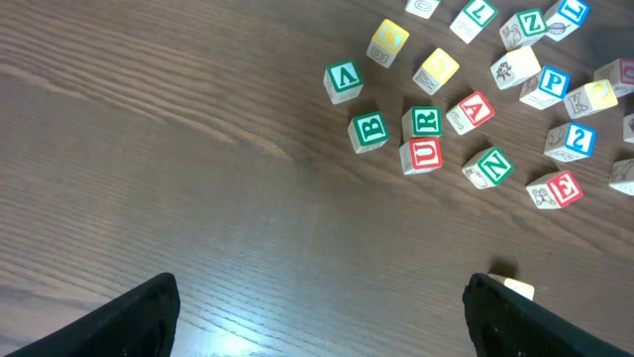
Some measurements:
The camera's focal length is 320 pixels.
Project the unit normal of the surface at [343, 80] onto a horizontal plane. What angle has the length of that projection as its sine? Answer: 2 deg
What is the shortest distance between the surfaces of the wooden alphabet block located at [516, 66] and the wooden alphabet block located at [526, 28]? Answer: 0.4 inches
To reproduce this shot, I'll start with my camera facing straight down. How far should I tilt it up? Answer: 10 deg
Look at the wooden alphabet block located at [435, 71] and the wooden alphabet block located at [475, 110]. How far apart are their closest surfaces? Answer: 1.0 inches
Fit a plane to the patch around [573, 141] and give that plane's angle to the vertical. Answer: 87 deg
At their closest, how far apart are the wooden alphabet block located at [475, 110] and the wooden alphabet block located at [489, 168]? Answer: 0.9 inches
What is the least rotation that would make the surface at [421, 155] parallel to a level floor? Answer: 3 deg
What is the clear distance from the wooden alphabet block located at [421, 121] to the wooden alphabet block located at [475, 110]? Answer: 0.8 inches
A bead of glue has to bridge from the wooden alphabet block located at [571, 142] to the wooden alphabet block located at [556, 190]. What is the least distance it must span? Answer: 0.8 inches
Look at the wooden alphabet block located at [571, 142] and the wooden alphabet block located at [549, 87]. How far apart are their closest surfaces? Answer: 0.9 inches
